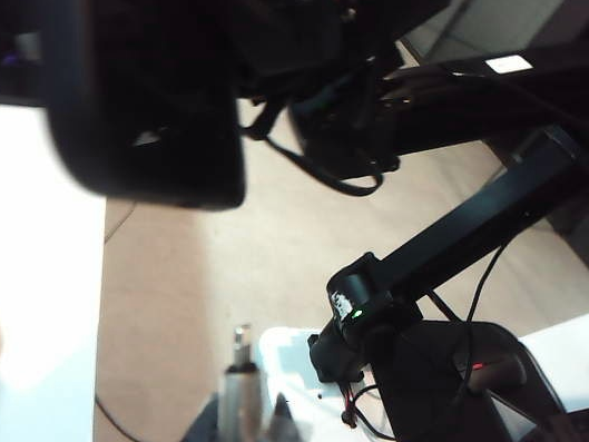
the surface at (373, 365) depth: 535 millimetres
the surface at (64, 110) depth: 96 millimetres
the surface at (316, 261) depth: 2084 millimetres
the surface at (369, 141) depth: 310 millimetres
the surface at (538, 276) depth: 2777 millimetres
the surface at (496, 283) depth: 2516 millimetres
